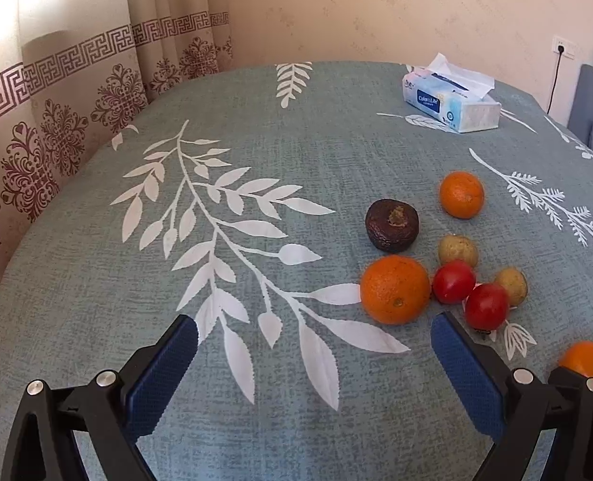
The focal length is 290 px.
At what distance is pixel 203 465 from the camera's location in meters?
0.11

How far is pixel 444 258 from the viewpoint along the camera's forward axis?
0.17 m

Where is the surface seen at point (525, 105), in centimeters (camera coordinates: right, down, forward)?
(43.6, -25.9, 38.9)

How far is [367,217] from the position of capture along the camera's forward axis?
19.8 centimetres

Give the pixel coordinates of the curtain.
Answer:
(32, 109)

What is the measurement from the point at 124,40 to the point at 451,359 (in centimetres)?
60.8

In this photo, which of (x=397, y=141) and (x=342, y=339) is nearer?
(x=342, y=339)

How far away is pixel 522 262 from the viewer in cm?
17.7

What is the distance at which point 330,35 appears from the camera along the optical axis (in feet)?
2.95

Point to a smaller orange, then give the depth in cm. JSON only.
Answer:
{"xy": [461, 193], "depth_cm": 19.9}

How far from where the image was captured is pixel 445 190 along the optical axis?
0.21m

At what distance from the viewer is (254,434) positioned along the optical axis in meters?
0.12

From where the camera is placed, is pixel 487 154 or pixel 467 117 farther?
pixel 467 117

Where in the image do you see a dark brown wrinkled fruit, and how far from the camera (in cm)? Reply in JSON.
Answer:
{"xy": [392, 224], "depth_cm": 18.9}

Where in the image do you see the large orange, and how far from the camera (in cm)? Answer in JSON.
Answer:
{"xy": [394, 288], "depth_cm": 14.2}

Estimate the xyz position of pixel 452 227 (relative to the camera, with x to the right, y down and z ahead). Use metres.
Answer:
(0.123, -0.010, 0.208)

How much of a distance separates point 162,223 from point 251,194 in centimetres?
8.2

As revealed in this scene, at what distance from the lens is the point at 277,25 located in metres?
0.88

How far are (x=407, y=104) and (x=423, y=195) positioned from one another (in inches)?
9.03

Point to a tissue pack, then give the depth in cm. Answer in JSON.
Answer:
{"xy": [453, 102], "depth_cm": 29.7}

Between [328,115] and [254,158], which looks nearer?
[254,158]

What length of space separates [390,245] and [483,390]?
0.13 metres
